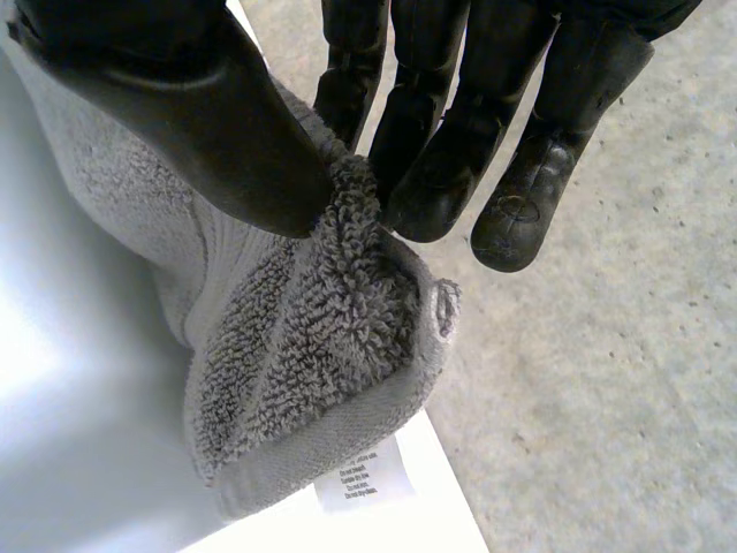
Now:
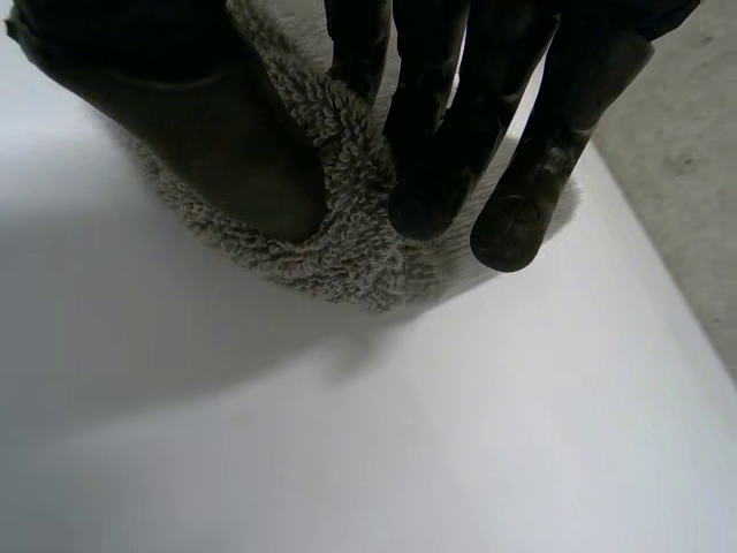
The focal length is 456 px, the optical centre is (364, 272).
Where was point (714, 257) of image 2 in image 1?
[453, 395]
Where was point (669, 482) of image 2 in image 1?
out of view
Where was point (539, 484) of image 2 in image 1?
out of view
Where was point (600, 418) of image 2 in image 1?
out of view
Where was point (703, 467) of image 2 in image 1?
out of view
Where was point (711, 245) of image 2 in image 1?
[451, 385]
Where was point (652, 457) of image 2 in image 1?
out of view
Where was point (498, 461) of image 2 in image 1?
out of view
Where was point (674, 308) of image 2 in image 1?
[418, 440]
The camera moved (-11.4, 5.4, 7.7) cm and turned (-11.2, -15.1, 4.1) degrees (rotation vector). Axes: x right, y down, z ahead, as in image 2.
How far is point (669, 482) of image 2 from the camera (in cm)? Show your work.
Same point in image 1: out of view, so can't triangulate
Depth ≈ 36.5 cm
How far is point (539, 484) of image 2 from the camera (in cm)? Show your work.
Same point in image 1: out of view, so can't triangulate
Depth ≈ 28.1 cm
